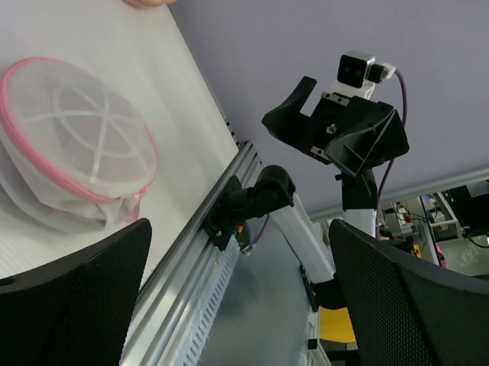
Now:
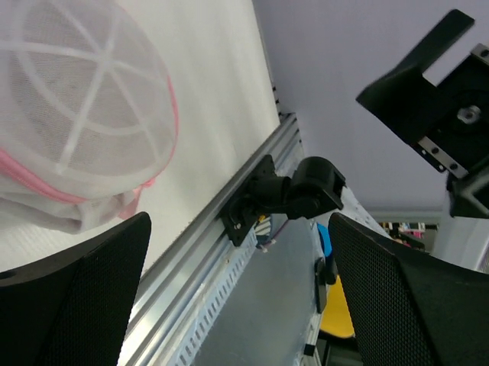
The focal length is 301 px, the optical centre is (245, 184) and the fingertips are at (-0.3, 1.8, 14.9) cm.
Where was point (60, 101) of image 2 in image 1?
[86, 141]
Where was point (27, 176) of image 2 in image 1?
[75, 185]
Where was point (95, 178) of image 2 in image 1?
[113, 184]
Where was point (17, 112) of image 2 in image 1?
[65, 150]
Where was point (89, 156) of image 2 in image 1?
[107, 171]
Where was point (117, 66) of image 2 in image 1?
[113, 118]
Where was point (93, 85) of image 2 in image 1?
[102, 129]
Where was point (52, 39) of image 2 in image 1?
[75, 107]
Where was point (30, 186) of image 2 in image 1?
[78, 191]
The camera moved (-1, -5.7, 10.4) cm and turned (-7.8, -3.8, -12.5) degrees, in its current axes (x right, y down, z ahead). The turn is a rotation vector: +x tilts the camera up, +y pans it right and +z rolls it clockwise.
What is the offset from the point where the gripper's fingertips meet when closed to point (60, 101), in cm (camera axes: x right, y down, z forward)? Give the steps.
Match in image 1: (86, 141)
Lens distortion: small
Corrected for the turn = (86, 141) rotated by (7.8, 3.8, 12.5) degrees = (123, 69)
Parallax in x = 123 - 60 = 63 px
Pixels from centre = 123 - 245 = -122 px
Depth = (focal length × move right - pixels from centre × move ahead) / parallax = (301 × (-1) - (-122) × 10.4) / 63 = (-301 - (-1268.8)) / 63 = 967.8 / 63 = 15.4 cm
Right of the camera ≈ -9.6 cm
Down from the camera ≈ -4.4 cm
Offset = (right, down, depth) - fingertips = (-9.6, -4.4, 15.4) - (-0.3, 1.8, 14.9) = (-9.3, -6.2, 0.5) cm
Between the fingers? no
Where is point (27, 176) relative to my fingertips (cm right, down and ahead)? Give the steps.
Match in image 1: (75, 185)
Lens distortion: small
Corrected for the turn = (75, 185) rotated by (7.8, 3.8, 12.5) degrees = (106, 111)
Parallax in x = 106 - 27 = 79 px
Pixels from centre = 106 - 245 = -139 px
Depth = (focal length × move right - pixels from centre × move ahead) / parallax = (301 × (-1) - (-139) × 10.4) / 79 = (-301 - (-1445.6)) / 79 = 1144.6 / 79 = 14.5 cm
Right of the camera = (x - centre x) × depth / focal length = (27 - 245) × 14.5 / 301 = -10.5 cm
Down from the camera = (y - centre y) × depth / focal length = (176 - 184) × 14.5 / 301 = -0.4 cm
Offset = (right, down, depth) - fingertips = (-10.5, -0.4, 14.5) - (-0.3, 1.8, 14.9) = (-10.2, -2.2, -0.4) cm
Between the fingers? no
